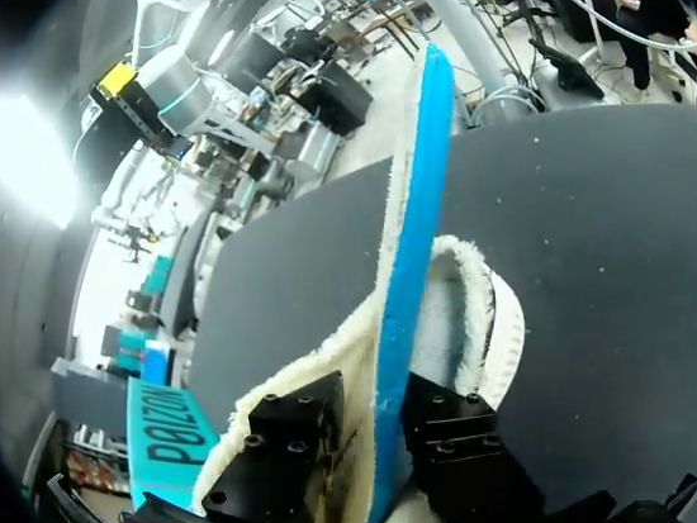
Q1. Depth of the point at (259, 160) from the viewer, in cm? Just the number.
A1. 215

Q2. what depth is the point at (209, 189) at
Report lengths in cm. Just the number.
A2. 342

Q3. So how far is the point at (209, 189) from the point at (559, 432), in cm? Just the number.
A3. 411

